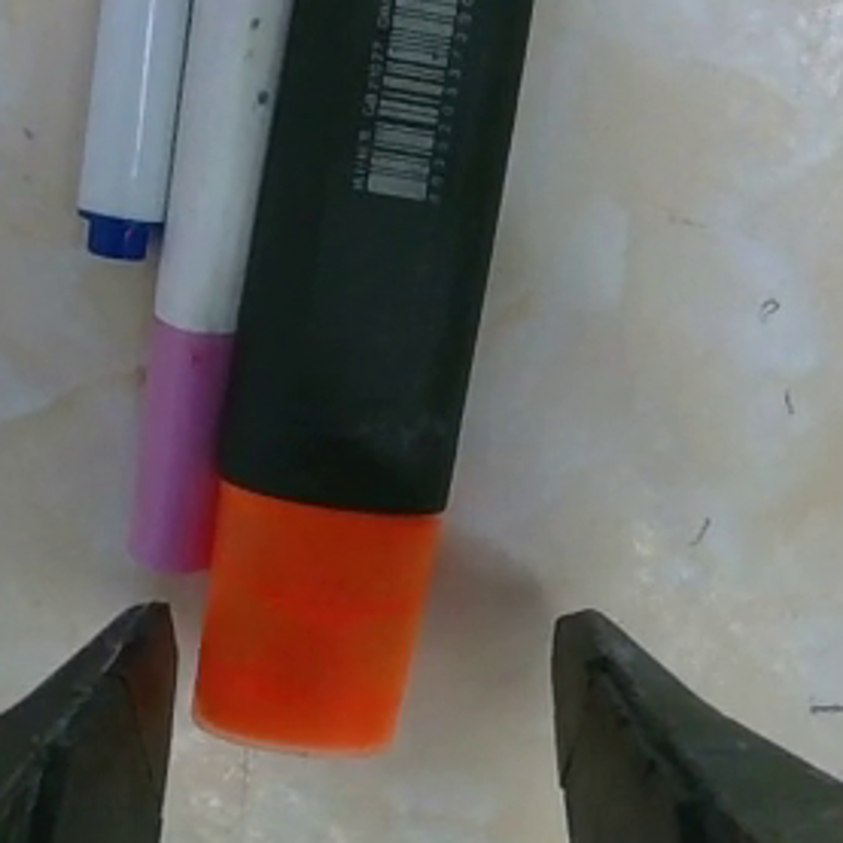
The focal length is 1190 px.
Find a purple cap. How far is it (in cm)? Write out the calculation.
Location: (187, 360)
Endpoints: (167, 569), (193, 333)
Apparent span = √((193 - 167)² + (569 - 333)²) = 237 px
Real span ≈ 2.9 cm
Depth = focal length × real span / apparent span = 1190 × 2.9 / 237 = 14.6 cm
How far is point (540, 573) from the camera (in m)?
0.156
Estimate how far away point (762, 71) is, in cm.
13.7
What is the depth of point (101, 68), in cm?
13.1
